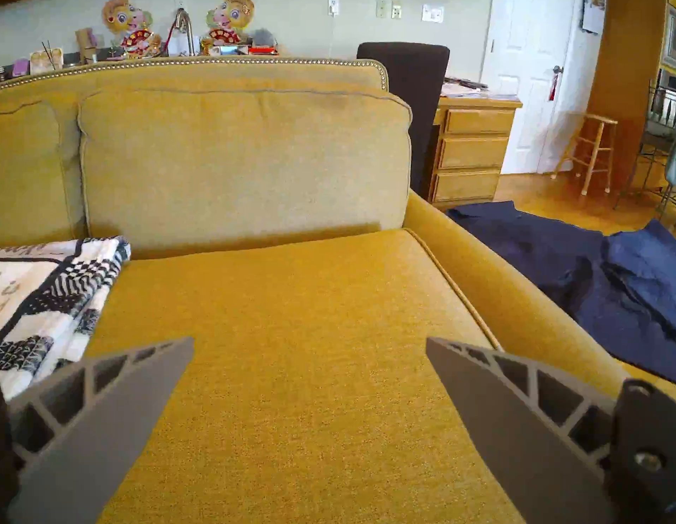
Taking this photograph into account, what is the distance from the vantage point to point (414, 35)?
2.114 meters

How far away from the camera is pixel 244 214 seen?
0.586 m

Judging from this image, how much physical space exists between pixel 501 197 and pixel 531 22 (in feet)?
4.369

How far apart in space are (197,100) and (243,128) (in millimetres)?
103

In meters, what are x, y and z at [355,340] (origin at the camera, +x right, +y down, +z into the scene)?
(0.019, 0.083, 0.363)

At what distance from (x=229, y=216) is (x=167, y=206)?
10.9cm

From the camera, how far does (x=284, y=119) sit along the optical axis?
59.4 cm

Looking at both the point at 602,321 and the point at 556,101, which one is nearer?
the point at 602,321

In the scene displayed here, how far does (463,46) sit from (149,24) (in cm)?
202.4

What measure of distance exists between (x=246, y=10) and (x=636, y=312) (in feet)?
8.376

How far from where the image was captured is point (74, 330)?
329 millimetres

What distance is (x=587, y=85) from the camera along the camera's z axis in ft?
8.768

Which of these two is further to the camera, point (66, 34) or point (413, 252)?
point (66, 34)

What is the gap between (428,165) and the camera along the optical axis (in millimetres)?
2031

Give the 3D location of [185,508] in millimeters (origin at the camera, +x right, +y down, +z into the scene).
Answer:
(-104, 173, 215)

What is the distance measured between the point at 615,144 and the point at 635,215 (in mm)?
641

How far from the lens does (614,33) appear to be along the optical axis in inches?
91.10

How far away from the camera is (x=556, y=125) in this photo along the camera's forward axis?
279.7 cm

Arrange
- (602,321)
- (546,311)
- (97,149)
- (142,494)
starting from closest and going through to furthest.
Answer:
(142,494) → (546,311) → (97,149) → (602,321)

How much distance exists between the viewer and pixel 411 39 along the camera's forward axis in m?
2.122

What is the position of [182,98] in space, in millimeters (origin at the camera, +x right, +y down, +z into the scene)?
(-275, -291, 566)

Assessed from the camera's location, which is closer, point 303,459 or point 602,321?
point 303,459

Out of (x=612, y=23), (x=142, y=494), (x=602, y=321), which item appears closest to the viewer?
(x=142, y=494)
